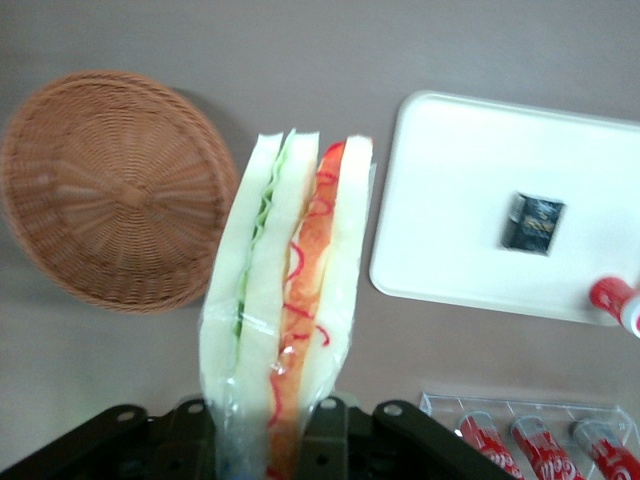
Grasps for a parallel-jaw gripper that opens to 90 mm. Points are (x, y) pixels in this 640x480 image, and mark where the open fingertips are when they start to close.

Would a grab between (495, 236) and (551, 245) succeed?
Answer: Yes

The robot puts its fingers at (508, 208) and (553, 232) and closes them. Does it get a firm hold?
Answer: Yes

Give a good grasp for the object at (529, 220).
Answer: [[513, 252], [525, 189]]

